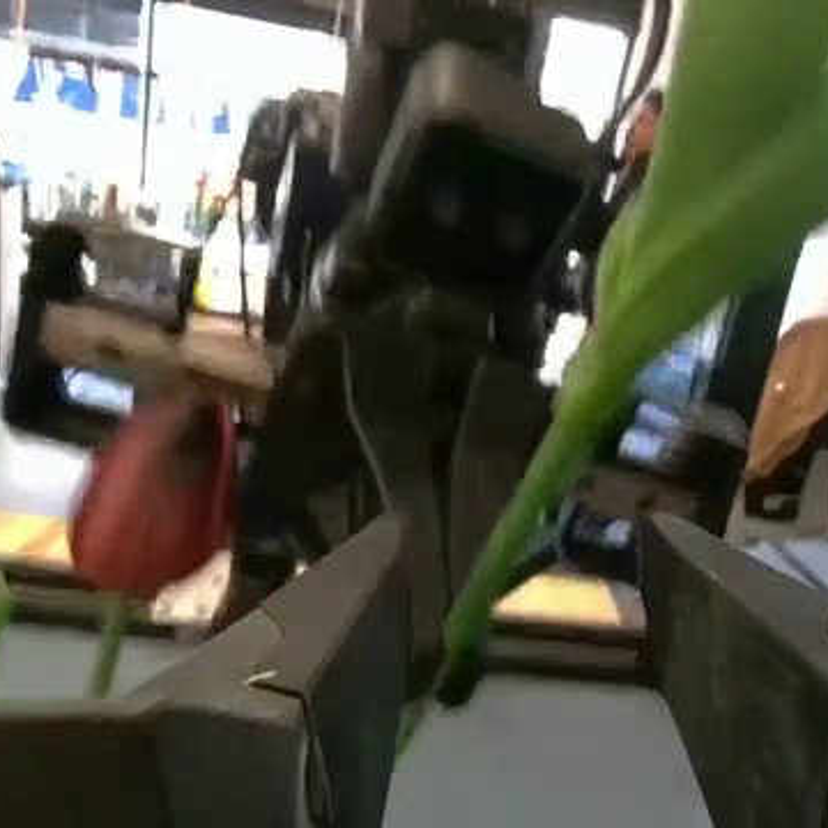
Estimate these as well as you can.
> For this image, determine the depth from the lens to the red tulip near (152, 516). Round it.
The depth is 16 cm.
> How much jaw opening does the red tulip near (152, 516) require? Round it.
Just about 3 cm.
